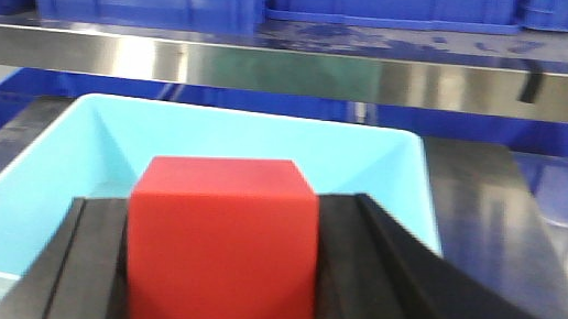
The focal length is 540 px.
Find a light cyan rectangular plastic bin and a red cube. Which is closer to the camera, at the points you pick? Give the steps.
Light cyan rectangular plastic bin: at (97, 149), depth ≈ 55.2 cm
Red cube: at (224, 229), depth ≈ 9.7 cm
Depths: 9.7 < 55.2
Answer: red cube
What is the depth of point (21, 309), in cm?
7.9
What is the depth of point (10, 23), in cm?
73.4
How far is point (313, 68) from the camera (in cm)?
64.9
